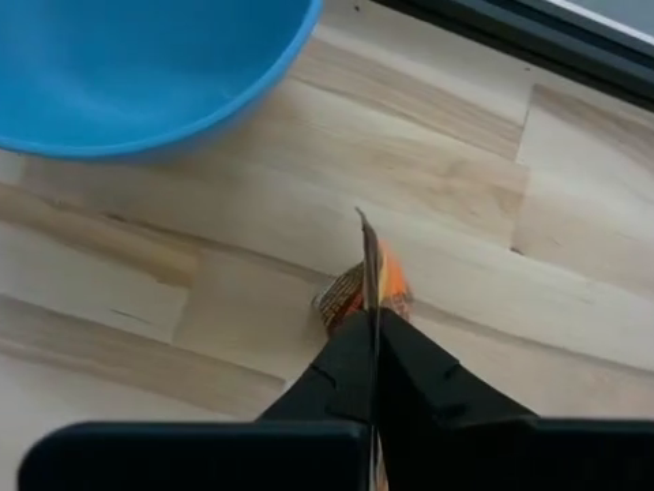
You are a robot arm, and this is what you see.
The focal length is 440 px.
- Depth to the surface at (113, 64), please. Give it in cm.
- ~19.6 centimeters.
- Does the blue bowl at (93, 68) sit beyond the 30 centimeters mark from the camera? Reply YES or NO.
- NO.
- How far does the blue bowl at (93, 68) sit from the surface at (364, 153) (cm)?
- ~12.6 centimeters.
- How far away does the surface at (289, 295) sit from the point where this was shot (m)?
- ~0.199 meters.
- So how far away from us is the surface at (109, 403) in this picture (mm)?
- ~184 millimeters.
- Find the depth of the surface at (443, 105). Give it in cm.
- ~21.6 centimeters.
